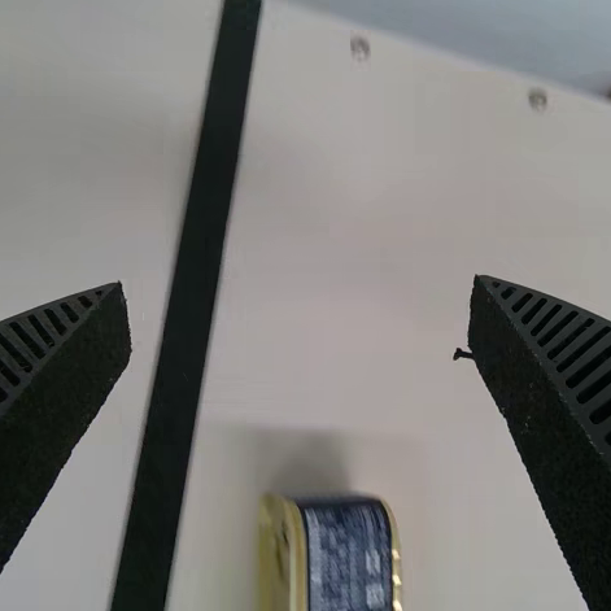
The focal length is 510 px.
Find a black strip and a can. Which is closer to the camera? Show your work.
Black strip: pixel (149, 545), depth ≈ 22.5 cm
Can: pixel (331, 555), depth ≈ 19.9 cm
Depths: 19.9 < 22.5
Answer: can
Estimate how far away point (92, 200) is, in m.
0.254
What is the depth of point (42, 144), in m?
0.254
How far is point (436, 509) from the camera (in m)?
0.266
